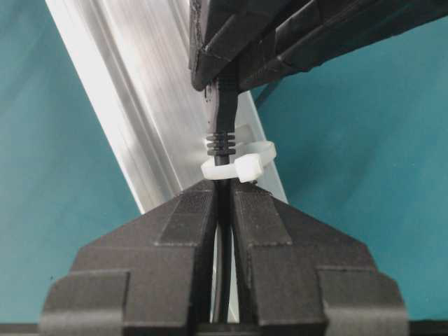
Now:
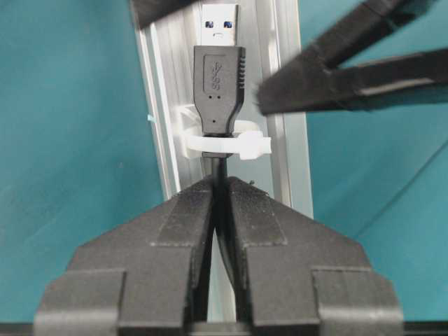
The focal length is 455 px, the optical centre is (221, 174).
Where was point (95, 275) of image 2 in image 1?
on the gripper
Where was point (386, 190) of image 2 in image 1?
out of view
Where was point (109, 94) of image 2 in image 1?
out of view
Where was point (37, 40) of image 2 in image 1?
out of view
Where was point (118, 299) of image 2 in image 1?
on the gripper
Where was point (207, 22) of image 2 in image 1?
out of view
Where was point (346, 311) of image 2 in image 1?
on the gripper
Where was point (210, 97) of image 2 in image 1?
moved
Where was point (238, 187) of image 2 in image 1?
on the gripper
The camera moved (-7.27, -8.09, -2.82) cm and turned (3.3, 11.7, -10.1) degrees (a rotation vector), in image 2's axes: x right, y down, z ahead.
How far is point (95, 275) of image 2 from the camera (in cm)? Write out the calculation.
In image 1: it moves with the camera, so can't triangulate
Depth ≈ 7.5 cm
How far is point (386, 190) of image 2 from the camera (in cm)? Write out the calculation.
In image 1: out of view, so can't triangulate
Depth ≈ 25.1 cm
